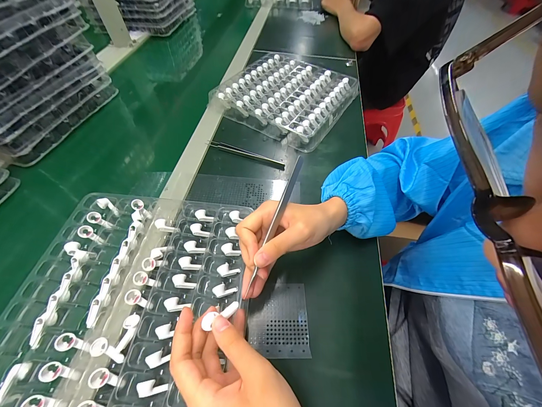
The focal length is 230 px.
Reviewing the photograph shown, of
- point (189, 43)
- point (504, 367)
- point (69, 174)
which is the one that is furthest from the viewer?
point (189, 43)

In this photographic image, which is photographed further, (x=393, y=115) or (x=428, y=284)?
(x=393, y=115)

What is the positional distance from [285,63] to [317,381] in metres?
0.636

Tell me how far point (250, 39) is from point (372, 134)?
3.421ft

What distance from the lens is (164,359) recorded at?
23.1 cm

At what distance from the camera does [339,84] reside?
512 mm

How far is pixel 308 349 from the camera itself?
25.3cm

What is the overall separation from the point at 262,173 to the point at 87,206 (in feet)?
0.876

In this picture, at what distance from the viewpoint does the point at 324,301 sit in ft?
0.933

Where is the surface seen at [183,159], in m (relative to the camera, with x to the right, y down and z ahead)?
(-0.156, -0.079, 0.408)

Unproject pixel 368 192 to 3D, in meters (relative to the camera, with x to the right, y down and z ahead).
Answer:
(0.118, -0.013, 0.276)

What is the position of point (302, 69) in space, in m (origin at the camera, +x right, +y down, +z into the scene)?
(0.076, -0.319, 0.544)

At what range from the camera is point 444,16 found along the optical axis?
74.6cm

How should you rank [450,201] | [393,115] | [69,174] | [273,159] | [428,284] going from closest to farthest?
[450,201] → [428,284] → [273,159] → [69,174] → [393,115]

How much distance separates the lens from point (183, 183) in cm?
39.3

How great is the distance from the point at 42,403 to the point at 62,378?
0.019 metres

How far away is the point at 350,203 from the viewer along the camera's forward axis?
0.910 feet

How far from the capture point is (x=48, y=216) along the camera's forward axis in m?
0.469

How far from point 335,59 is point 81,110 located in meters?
0.637

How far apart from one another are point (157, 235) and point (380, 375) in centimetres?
30.6

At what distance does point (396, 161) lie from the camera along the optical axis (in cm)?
34.5

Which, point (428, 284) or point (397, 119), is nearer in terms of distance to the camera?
point (428, 284)

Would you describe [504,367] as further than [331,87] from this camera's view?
No
